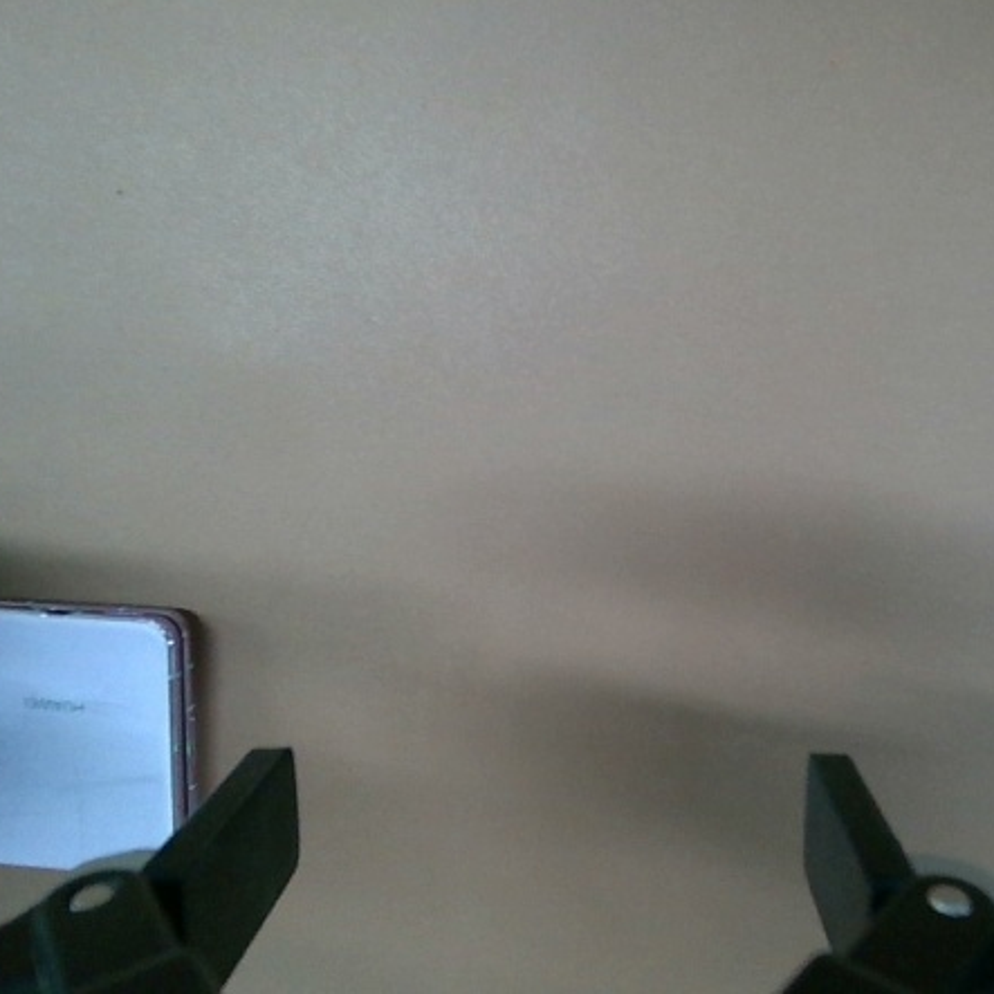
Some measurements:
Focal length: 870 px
<question>Does the phone appear on the right-hand side relative to the gripper? (yes/no)</question>
<answer>no</answer>
<question>How much more forward travel do the fingers need to be level with the phone? I need it in millimeters.</question>
<answer>approximately 103 millimetres</answer>
